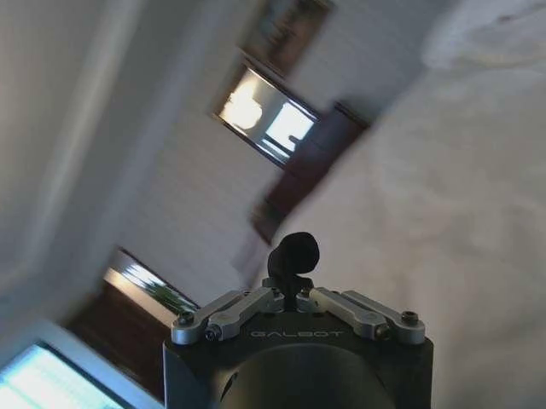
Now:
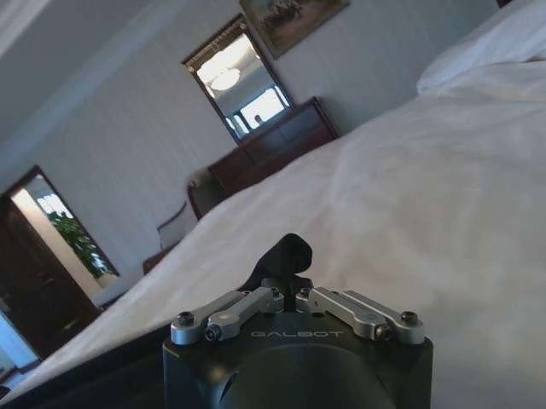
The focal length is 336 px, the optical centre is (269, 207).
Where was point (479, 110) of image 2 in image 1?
[466, 80]
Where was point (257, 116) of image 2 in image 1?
[290, 136]
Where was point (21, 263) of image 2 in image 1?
[136, 335]
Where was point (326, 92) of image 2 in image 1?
[344, 92]
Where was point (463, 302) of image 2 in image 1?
[468, 212]
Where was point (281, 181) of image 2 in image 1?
[335, 186]
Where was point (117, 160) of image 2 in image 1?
[183, 220]
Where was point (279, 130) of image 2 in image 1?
[316, 144]
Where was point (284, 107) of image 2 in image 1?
[313, 121]
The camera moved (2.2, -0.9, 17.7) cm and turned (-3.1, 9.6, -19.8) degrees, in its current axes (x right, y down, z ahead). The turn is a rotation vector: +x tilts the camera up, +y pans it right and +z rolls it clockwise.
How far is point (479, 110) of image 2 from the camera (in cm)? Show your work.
Same point in image 1: (466, 80)
Lens distortion: small
With the camera's turn undone = (466, 80) rotated by (3.1, -9.6, 19.8) degrees = (431, 132)
Shift in x = 431 - 479 = -48 px
Pixels from centre = 431 - 269 = 162 px
Depth = (focal length * move right - pixels from centre * move ahead) / shift = (336 * 2.2 - 162 * 17.7) / (-48) = (739.2 - 2867.4) / (-48) = -2128.2 / (-48) = 44.3 cm
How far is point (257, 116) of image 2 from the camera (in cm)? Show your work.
Same point in image 1: (290, 136)
Lens distortion: small
With the camera's turn undone = (290, 136) rotated by (3.1, -9.6, 19.8) degrees = (261, 119)
Shift in x = 261 - 257 = 4 px, too small to triangulate
Depth by eye ≈ 331.5 cm
